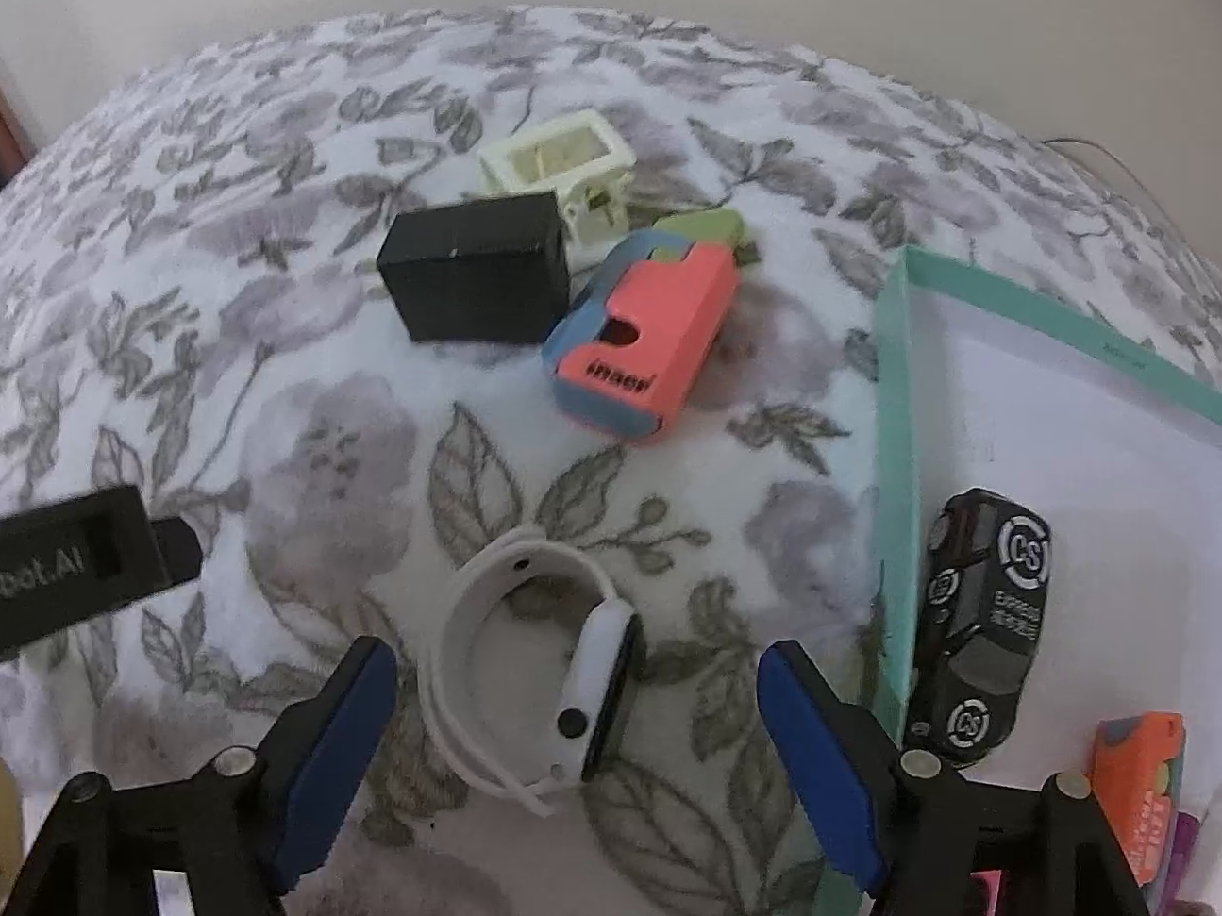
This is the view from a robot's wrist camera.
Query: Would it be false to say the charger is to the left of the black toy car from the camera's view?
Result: no
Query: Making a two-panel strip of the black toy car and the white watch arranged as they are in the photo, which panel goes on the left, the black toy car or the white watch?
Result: the white watch
